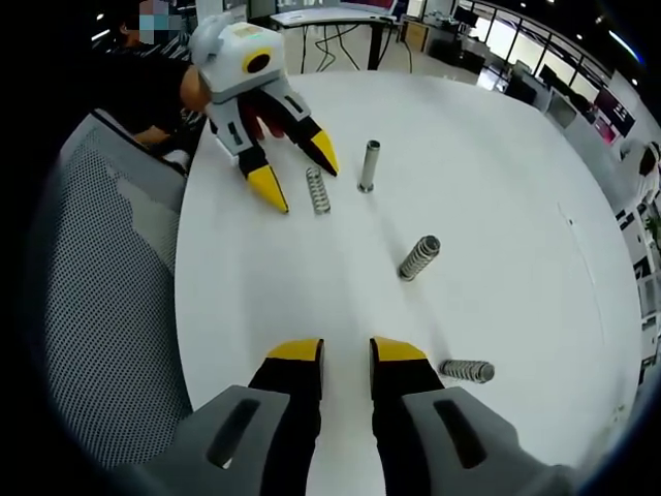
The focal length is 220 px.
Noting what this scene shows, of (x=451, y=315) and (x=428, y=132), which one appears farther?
(x=428, y=132)

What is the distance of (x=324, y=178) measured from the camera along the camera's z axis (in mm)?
226

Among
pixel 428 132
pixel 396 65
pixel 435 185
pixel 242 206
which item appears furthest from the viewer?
pixel 396 65

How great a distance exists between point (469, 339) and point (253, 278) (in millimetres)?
192

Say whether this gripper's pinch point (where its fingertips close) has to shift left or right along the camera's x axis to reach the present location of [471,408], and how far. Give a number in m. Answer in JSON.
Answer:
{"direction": "right", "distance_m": 0.033}

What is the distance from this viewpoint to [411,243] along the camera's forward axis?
0.631 ft

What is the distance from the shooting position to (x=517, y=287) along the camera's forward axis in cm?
17.3

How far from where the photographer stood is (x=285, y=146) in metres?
0.251

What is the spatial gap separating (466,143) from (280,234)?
1.021ft

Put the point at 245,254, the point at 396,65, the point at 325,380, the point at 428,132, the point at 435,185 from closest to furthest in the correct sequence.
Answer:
1. the point at 325,380
2. the point at 245,254
3. the point at 435,185
4. the point at 428,132
5. the point at 396,65

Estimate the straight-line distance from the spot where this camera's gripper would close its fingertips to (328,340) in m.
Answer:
0.030

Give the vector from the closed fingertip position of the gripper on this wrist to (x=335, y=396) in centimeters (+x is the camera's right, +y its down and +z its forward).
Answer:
(-0.7, 4.9, 0.6)

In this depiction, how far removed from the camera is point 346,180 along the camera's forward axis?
0.225 meters

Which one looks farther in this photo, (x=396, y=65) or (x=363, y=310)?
(x=396, y=65)

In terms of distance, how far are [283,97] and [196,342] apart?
244mm

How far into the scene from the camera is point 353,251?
0.187 metres

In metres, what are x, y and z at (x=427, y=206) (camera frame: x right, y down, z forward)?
(0.091, -0.040, 0.213)

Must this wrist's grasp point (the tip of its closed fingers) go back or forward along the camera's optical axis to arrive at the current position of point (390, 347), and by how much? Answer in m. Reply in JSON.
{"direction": "back", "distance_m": 0.036}

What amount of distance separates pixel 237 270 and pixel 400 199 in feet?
0.560

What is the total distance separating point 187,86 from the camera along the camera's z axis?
0.137 meters

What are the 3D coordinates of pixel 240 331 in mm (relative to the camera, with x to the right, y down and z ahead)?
(-79, 69, 151)

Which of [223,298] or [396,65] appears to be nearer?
[223,298]

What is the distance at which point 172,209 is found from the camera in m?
0.214

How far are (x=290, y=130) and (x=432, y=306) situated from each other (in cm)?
21.6

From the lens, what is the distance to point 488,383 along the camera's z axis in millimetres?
130

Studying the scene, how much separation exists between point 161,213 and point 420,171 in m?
0.317

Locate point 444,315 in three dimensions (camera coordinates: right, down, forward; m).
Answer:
(0.088, 0.060, 0.161)
